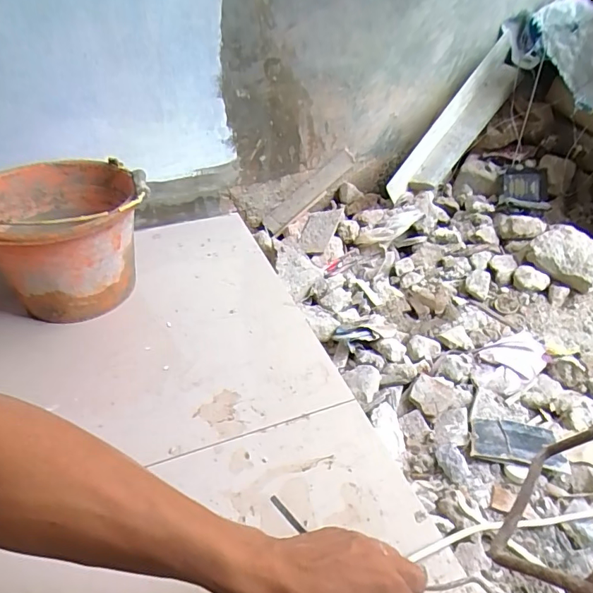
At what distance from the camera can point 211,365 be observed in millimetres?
737

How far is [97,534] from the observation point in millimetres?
283

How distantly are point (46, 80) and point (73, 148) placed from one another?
123mm

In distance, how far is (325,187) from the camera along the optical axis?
119.3 centimetres

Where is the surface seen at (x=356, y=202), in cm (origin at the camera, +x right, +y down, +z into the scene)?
(14.8, -23.2, 117.1)

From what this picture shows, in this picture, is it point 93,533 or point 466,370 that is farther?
point 466,370

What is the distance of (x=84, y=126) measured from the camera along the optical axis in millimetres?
882

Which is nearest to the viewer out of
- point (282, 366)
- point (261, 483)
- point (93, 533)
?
point (93, 533)

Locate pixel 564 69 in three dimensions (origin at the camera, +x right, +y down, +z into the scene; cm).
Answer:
(56.0, -47.5, 98.8)

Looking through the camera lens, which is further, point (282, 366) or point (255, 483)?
point (282, 366)

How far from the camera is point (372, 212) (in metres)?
1.144

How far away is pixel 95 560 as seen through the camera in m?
0.296

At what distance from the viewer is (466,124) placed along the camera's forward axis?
1127mm

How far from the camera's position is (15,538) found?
28.3 cm

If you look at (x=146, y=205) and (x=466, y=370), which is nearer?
(x=466, y=370)

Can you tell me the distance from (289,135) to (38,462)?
0.915 metres

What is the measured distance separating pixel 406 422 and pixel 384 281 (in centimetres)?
35.5

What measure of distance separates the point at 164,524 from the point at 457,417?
55.9 cm

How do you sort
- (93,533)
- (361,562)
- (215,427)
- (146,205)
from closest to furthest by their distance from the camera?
1. (93,533)
2. (361,562)
3. (215,427)
4. (146,205)

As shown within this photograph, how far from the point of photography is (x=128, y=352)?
2.469 feet

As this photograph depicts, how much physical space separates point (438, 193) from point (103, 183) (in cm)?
77.3

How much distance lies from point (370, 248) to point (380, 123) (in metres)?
0.319

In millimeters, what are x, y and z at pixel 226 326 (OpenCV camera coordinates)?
(-121, 52, 821)
